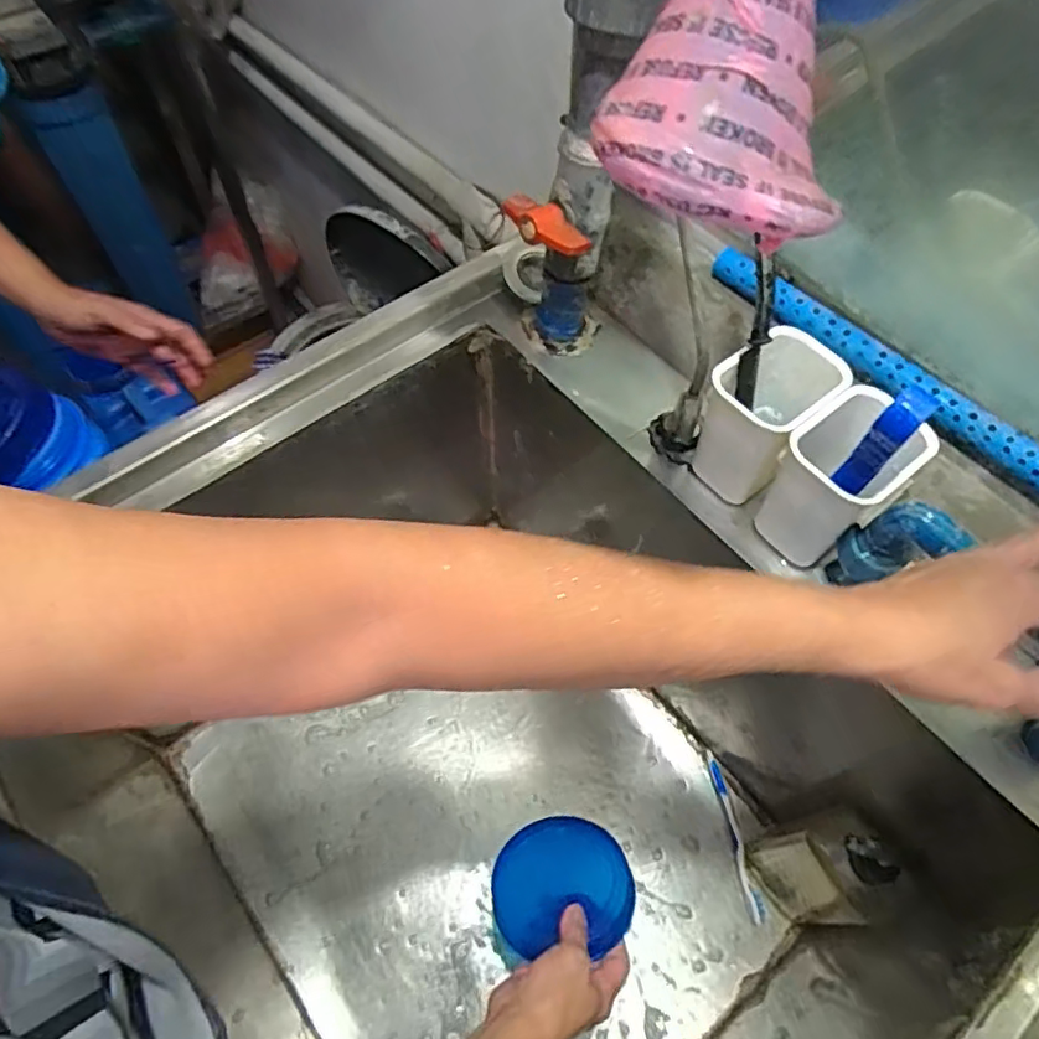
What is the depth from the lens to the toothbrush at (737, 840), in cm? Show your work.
Opposite edges: (710, 752), (760, 924)
Real span across the view ≈ 20.3 cm
Span in pixels = √((760 − 710)² + (924 − 752)²) = 179 px
Focal length ≈ 700 px
Depth = focal length × real span ÷ span in pixels = 700 × 20.3 ÷ 179 = 79.4 cm
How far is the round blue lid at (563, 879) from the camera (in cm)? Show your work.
Opposite edges: (536, 821), (535, 960)
Real span across the view ≈ 12.1 cm
Span in pixels = √((536 − 535)² + (960 − 821)²) = 139 px
Depth = focal length × real span ÷ span in pixels = 700 × 12.1 ÷ 139 = 60.9 cm
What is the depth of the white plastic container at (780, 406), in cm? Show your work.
Opposite edges: (815, 339), (698, 479)
Real span across the view ≈ 14.1 cm
Span in pixels = √((815 − 698)² + (479 − 339)²) = 182 px
Depth = focal length × real span ÷ span in pixels = 700 × 14.1 ÷ 182 = 54.2 cm
